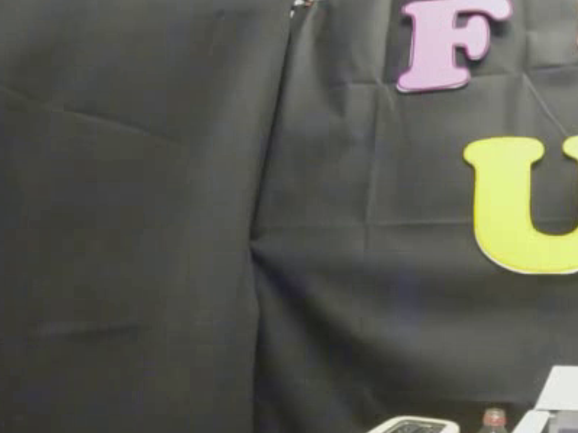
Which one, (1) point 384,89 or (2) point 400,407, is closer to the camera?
(2) point 400,407

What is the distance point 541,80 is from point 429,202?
0.431m

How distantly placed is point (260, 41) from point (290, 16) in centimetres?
20.6

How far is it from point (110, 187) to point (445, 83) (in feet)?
2.647

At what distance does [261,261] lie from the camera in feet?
3.661

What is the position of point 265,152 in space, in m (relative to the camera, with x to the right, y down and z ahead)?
(-0.067, -0.186, 1.213)

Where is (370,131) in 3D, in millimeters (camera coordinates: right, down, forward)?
(187, -237, 1108)

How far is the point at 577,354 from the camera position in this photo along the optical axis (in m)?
0.721

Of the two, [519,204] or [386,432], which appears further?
[519,204]

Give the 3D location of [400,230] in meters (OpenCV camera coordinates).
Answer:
(0.240, 0.035, 0.977)

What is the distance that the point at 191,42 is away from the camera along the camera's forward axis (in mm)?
1051

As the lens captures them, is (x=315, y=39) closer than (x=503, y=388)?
No

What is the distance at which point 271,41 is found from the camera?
4.195 ft

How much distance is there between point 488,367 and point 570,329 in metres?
0.186

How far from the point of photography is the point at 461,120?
994mm

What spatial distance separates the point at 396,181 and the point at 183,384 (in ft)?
2.207

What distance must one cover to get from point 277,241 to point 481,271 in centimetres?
48.6

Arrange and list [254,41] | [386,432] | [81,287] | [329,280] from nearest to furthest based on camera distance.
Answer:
1. [386,432]
2. [81,287]
3. [329,280]
4. [254,41]

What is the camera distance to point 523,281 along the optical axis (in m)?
0.815

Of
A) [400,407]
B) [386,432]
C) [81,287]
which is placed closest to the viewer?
[386,432]

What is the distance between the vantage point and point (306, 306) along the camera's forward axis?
3.456 feet

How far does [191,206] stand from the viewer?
998 mm

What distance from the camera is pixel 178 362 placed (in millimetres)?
882
